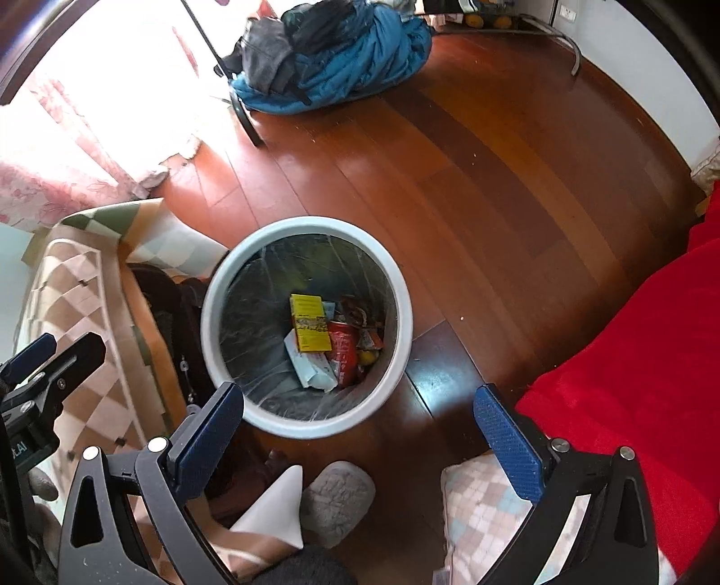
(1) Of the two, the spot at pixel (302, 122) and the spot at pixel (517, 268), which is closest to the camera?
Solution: the spot at pixel (517, 268)
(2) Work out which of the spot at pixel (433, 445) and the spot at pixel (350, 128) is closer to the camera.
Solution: the spot at pixel (433, 445)
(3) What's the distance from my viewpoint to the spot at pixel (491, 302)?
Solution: 514 millimeters
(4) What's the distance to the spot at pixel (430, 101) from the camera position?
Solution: 632 millimeters
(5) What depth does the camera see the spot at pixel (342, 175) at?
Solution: 626 millimeters
